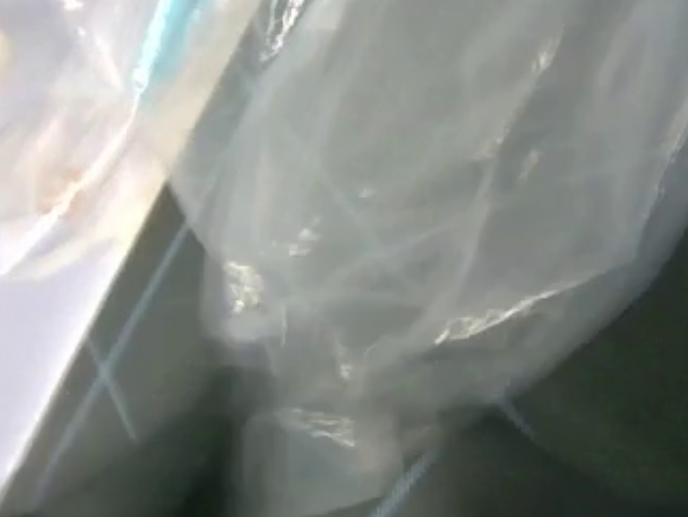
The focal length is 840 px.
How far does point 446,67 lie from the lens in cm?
18.0

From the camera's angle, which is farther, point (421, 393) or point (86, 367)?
point (86, 367)

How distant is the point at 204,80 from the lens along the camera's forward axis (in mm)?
231

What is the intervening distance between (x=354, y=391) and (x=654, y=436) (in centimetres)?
7.0

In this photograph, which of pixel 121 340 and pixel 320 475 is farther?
pixel 121 340

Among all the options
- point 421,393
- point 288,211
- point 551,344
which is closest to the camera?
point 551,344

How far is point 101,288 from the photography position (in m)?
0.280

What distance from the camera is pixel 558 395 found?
158 mm

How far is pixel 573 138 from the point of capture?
0.158 m

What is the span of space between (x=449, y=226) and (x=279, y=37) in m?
0.073

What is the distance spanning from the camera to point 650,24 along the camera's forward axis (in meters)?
0.148

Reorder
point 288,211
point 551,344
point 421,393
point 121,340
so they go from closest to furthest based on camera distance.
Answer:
point 551,344 → point 421,393 → point 288,211 → point 121,340

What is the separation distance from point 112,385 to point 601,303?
173 mm

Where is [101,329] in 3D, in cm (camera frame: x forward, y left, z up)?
(27.9, 8.0, -2.3)

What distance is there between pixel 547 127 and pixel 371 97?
47 millimetres

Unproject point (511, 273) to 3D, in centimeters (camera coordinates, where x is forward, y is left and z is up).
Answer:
(16.6, -3.3, -0.3)

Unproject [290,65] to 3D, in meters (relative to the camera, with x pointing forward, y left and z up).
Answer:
(0.213, 0.013, 0.049)

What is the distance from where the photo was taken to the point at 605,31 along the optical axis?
15.4cm

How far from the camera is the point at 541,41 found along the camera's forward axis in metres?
0.164

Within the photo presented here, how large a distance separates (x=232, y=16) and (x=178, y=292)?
0.080 metres

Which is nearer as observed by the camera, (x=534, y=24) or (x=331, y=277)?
(x=534, y=24)

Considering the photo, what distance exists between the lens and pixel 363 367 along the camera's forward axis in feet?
0.623

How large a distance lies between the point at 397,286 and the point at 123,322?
119 mm
